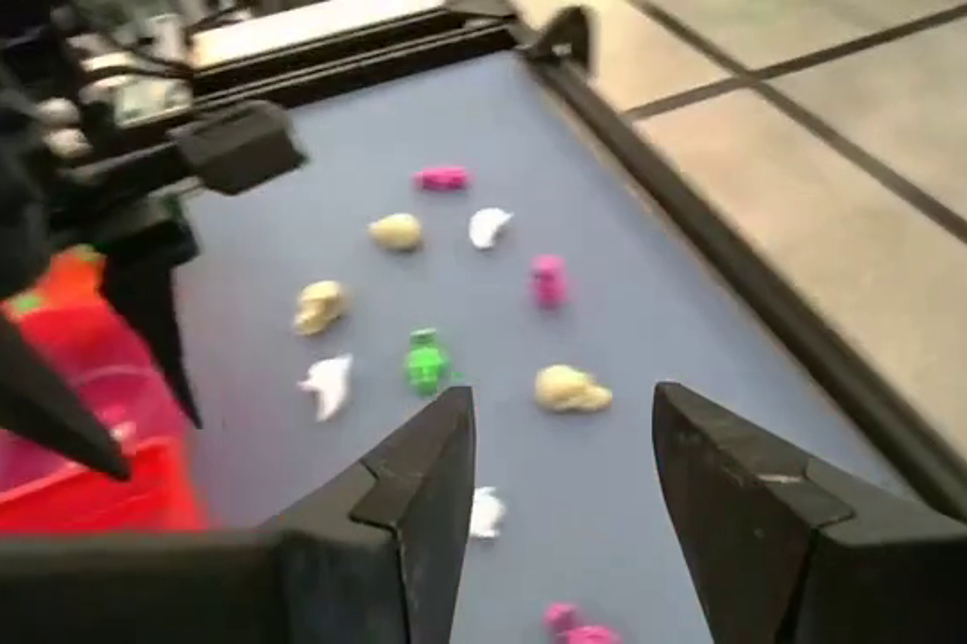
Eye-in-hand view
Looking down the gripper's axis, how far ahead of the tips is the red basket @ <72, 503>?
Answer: 0.098 m.
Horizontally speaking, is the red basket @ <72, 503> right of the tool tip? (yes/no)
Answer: No.
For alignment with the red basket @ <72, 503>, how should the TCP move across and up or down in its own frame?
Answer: 0.187 m to the left, then 0.097 m down.
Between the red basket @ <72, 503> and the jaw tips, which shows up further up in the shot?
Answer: The jaw tips.
